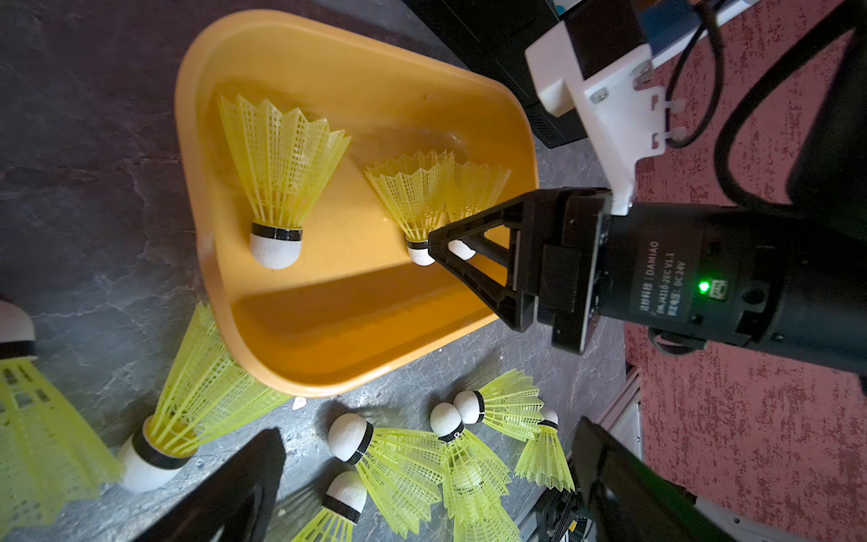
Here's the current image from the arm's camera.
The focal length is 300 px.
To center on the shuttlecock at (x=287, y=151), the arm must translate left.
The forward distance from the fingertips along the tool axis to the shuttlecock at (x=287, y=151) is 9 cm.
